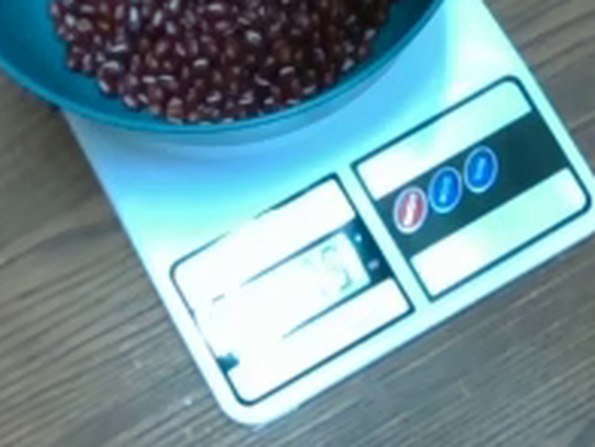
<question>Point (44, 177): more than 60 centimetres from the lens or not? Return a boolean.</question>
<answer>False</answer>
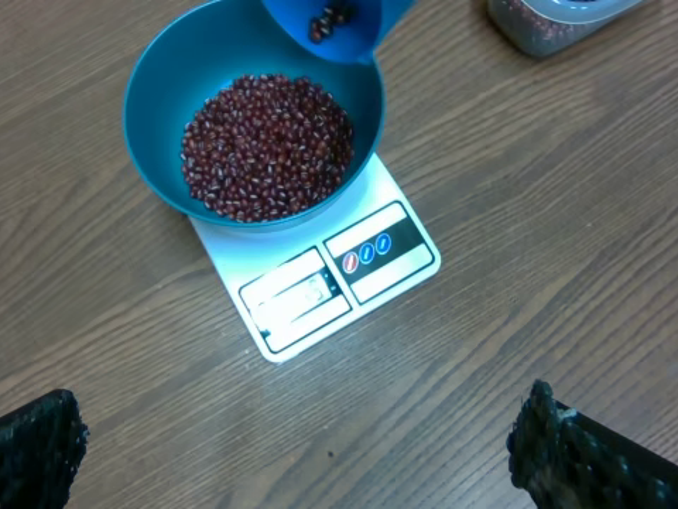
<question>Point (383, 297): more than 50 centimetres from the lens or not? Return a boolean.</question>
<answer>False</answer>
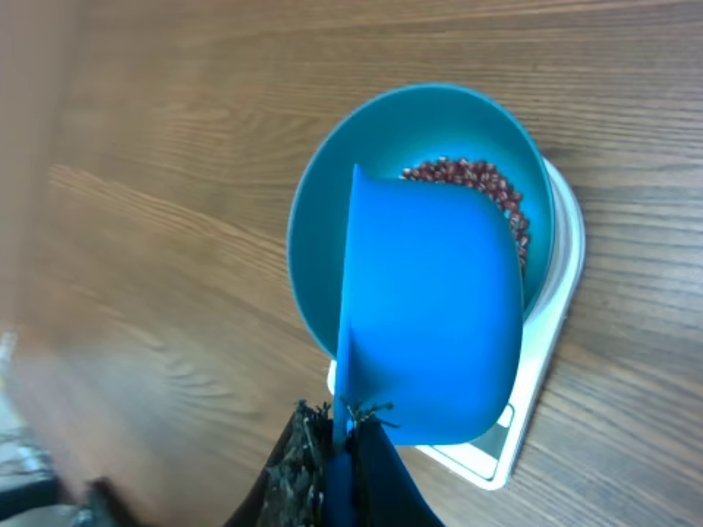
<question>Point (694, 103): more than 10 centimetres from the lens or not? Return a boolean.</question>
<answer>True</answer>
